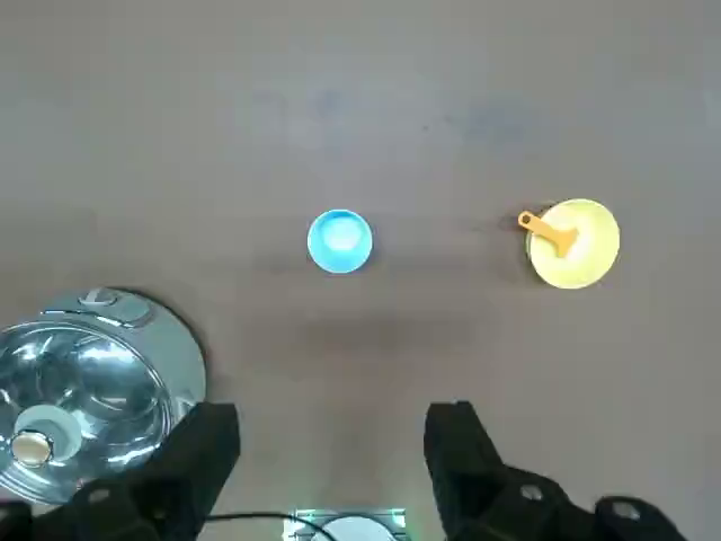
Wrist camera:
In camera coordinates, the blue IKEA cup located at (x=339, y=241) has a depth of 591 mm.
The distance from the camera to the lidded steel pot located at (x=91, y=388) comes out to 589 mm.
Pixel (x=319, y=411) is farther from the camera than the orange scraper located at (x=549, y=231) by 87 mm.
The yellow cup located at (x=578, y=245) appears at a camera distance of 605 mm.
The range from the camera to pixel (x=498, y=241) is 607 mm.
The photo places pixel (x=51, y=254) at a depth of 592 mm.
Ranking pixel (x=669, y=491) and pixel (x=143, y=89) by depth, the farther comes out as pixel (x=669, y=491).
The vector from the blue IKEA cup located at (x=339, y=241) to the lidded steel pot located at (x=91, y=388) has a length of 393 mm.
